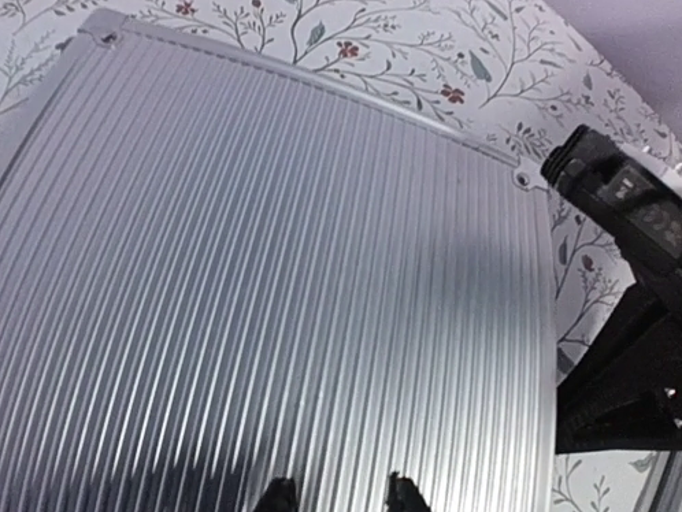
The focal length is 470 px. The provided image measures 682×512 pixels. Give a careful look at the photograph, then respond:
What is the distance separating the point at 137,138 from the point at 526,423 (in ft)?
0.51

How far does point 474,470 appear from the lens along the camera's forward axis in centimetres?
12.7

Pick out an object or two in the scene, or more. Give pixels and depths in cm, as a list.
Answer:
- lid [249, 281]: 12.7 cm

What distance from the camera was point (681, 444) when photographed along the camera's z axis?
14.8 cm

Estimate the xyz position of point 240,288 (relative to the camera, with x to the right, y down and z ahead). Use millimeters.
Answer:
(-27, 9, 125)

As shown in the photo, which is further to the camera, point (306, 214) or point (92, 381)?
point (306, 214)

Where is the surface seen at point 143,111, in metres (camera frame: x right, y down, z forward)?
(-0.064, -0.047, 0.137)

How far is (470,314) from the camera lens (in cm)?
14.9

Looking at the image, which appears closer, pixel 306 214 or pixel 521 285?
pixel 306 214

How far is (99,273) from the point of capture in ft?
0.37

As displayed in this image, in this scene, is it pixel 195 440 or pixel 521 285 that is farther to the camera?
pixel 521 285

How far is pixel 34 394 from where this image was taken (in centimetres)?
9.5

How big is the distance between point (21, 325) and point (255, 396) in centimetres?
6.5

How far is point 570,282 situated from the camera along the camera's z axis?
25.9cm

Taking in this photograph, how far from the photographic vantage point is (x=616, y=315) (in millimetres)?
171

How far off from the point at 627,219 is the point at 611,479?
0.18 metres

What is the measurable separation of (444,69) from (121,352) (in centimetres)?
28.0

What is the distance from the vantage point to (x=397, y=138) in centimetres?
16.5
